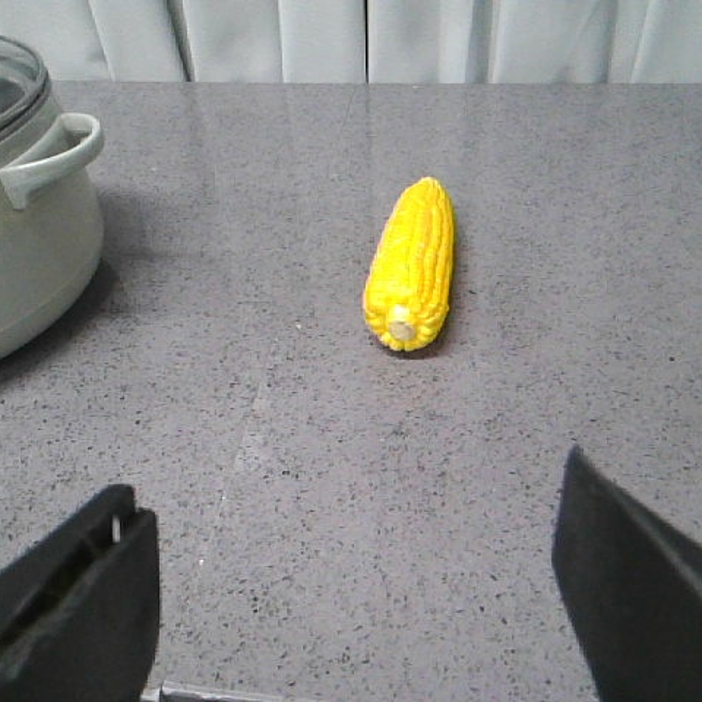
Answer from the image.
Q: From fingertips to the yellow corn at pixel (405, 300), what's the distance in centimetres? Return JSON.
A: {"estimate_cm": 30.0}
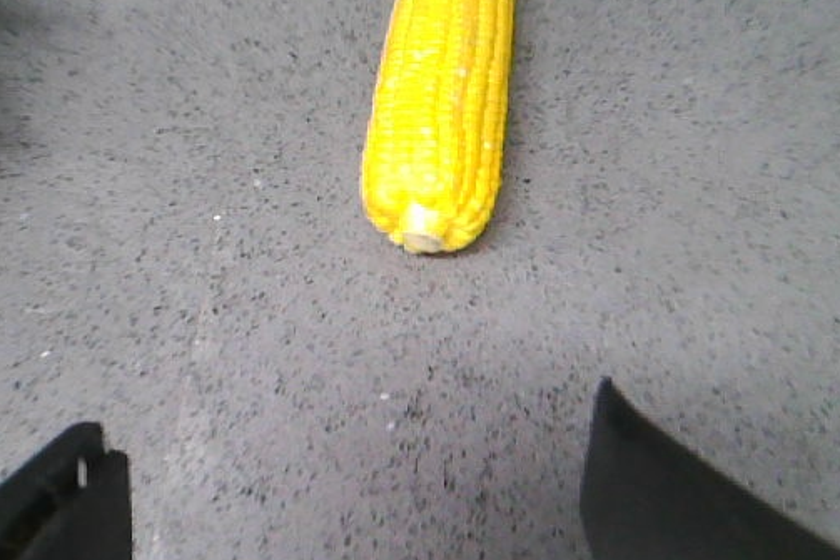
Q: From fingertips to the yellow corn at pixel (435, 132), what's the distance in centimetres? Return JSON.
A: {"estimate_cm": 18.5}
